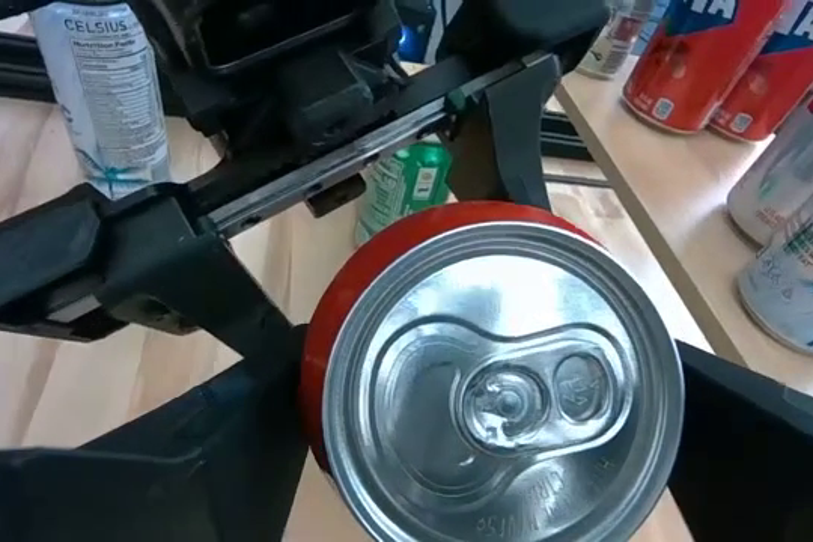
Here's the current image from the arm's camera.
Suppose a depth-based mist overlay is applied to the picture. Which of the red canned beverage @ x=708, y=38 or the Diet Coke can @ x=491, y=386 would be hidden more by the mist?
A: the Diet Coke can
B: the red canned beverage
B
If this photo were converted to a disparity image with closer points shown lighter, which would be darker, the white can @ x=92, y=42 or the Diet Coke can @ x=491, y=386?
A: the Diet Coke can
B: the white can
B
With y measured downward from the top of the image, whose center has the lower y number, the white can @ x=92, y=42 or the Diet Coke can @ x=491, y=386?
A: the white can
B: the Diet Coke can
A
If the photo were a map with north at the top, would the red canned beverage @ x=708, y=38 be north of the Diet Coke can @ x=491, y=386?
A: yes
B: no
A
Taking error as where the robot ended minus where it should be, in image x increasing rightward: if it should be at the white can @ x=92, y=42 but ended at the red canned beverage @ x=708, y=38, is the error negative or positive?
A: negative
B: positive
B
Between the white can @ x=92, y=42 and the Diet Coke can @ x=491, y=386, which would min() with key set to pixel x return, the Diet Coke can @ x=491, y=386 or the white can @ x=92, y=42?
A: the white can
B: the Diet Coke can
A
